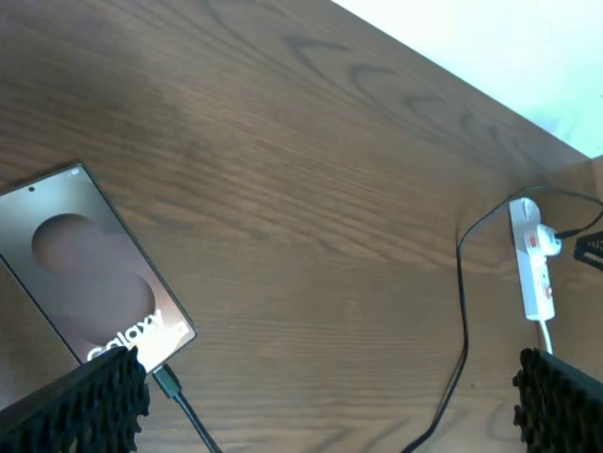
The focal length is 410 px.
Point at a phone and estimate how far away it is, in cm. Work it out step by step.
Location: (52, 225)
Edges: (23, 185), (151, 370)
Span in pixels = sqrt((151 - 23)^2 + (370 - 185)^2) = 225 px
Real span: about 16.1 cm
Depth = focal length * real span / span in pixels = 410 * 16.1 / 225 = 29.3 cm
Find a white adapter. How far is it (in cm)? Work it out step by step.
Location: (538, 244)
Edges: (531, 200), (549, 318)
Span in pixels = sqrt((549 - 531)^2 + (318 - 200)^2) = 119 px
Real span: about 20.2 cm
Depth = focal length * real span / span in pixels = 410 * 20.2 / 119 = 69.6 cm
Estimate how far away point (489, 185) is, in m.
0.700
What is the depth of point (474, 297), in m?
0.593
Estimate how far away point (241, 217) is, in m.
0.394
